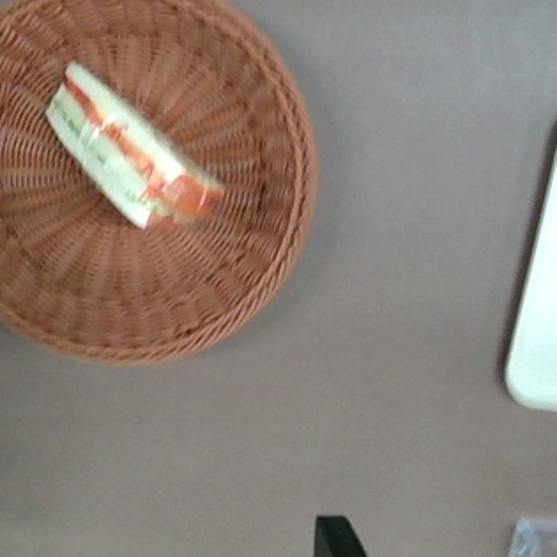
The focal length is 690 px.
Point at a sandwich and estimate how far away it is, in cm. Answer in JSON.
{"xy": [129, 151], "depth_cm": 45.9}
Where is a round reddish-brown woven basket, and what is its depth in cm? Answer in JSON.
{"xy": [0, 232], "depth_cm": 55.8}
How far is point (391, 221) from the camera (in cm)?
57.5
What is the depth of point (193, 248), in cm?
56.6
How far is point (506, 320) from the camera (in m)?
0.593
